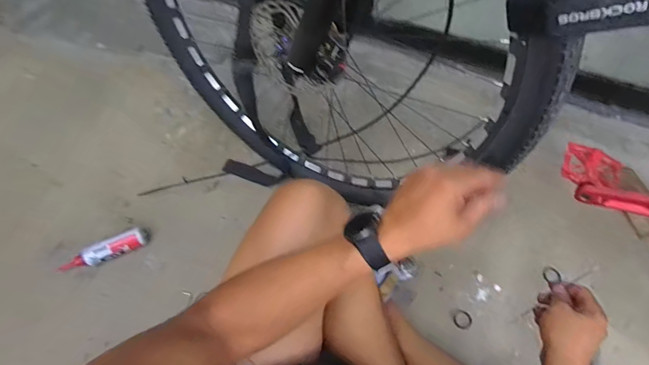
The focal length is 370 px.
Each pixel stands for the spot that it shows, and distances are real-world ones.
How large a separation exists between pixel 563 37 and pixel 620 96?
2.561 feet

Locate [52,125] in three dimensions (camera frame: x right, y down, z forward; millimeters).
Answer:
(-752, -157, 1030)

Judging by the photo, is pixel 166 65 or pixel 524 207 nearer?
pixel 524 207

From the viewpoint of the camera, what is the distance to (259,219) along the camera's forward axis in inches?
23.16

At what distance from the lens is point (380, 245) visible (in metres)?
0.413

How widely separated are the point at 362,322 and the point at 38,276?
2.376 ft

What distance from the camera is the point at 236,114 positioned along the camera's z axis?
2.734ft

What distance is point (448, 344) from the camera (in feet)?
2.305

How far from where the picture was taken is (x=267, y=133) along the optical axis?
2.553ft

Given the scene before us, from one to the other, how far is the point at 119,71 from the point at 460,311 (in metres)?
1.078

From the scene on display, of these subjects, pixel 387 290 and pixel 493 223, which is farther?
pixel 493 223

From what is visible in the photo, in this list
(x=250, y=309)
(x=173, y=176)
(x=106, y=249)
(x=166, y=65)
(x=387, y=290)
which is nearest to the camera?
(x=250, y=309)

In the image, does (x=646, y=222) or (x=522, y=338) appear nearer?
(x=522, y=338)

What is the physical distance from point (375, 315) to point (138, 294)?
499 millimetres

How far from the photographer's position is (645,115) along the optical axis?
947 mm

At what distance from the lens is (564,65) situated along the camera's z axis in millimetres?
388

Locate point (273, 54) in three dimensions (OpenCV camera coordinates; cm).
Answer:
(-7.9, -20.0, 58.4)

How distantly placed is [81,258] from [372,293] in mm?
600

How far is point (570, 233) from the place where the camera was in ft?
2.649

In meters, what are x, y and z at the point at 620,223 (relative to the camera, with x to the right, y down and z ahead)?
(0.640, 0.090, 0.806)

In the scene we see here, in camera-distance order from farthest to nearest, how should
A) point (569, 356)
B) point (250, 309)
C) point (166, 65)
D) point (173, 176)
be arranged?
point (166, 65) → point (173, 176) → point (569, 356) → point (250, 309)

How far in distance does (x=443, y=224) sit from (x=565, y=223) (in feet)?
1.936

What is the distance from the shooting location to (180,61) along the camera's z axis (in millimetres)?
782
